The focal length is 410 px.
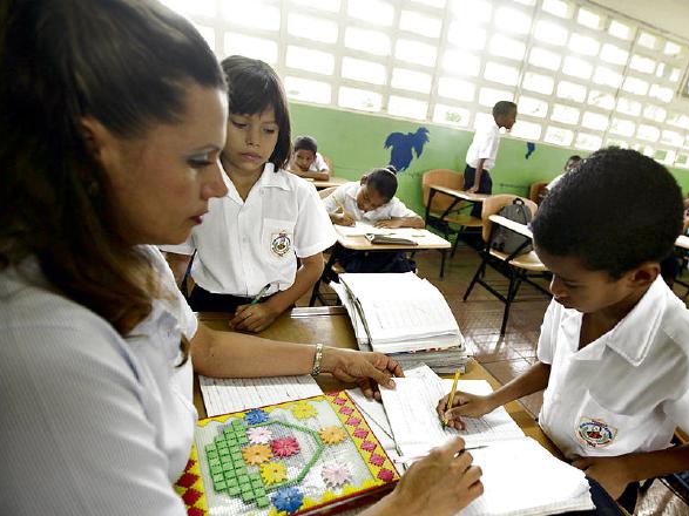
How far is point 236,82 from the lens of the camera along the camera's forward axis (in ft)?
3.97

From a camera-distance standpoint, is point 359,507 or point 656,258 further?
point 656,258

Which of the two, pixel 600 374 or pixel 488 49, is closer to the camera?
pixel 600 374

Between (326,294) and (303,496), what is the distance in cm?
290

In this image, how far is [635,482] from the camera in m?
1.02

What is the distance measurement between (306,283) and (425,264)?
10.8 ft

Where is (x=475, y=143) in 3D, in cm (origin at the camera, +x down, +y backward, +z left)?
(-139, -494, -160)

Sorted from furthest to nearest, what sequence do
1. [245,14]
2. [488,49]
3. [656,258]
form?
1. [488,49]
2. [245,14]
3. [656,258]

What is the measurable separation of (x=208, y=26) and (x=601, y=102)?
523cm

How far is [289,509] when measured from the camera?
607 mm

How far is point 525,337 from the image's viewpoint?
3244 millimetres

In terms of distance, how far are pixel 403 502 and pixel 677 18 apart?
7.76 m

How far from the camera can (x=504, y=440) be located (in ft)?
2.73

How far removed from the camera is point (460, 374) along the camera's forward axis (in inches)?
41.9

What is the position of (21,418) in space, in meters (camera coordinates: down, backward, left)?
(0.12, -0.32, 0.24)

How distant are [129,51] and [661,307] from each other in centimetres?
102

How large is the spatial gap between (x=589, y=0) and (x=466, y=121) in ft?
6.95

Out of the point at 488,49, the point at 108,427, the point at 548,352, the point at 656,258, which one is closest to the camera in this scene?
the point at 108,427

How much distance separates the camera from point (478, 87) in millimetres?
5039

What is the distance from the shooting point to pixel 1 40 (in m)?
0.37

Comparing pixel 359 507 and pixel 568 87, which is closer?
pixel 359 507

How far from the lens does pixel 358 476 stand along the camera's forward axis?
68cm

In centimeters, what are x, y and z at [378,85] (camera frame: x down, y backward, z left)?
(-196, -466, -39)
